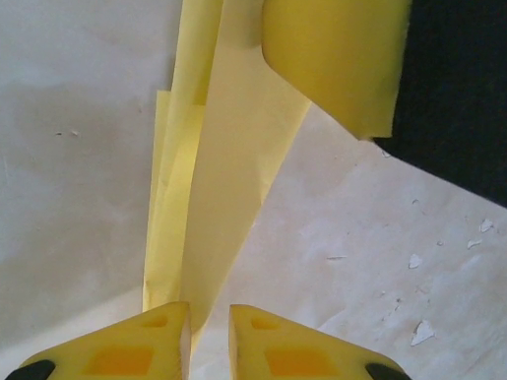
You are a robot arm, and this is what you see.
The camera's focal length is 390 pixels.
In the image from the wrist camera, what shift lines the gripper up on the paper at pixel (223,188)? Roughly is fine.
Right 0.00 m, then up 0.02 m
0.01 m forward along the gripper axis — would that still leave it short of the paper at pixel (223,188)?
Yes
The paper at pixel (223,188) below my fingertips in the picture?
No
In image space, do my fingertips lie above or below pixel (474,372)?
Above
